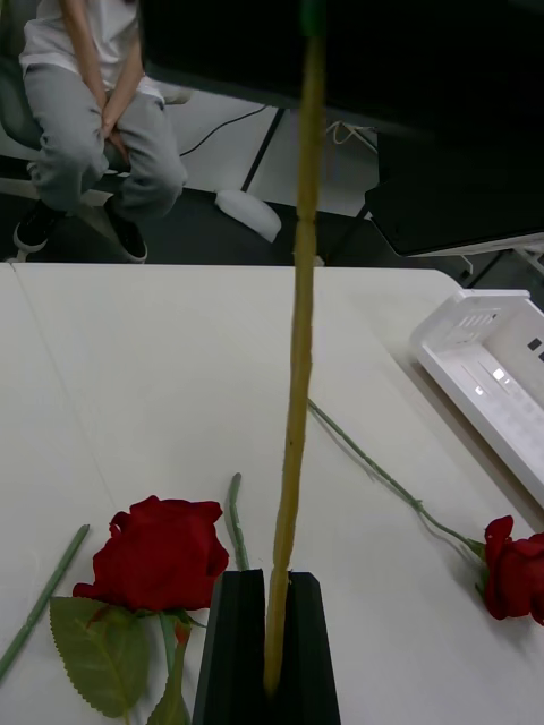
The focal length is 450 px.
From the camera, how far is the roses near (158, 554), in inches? It's about 9.7 inches away.
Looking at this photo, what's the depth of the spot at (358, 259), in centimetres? I'd estimate 267.7 centimetres.
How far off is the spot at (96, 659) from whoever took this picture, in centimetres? Close to 23.8 centimetres.
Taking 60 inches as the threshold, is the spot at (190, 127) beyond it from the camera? Yes.
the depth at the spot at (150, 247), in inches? Its depth is about 71.1 inches.
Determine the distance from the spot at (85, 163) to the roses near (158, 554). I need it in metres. About 1.156 metres.
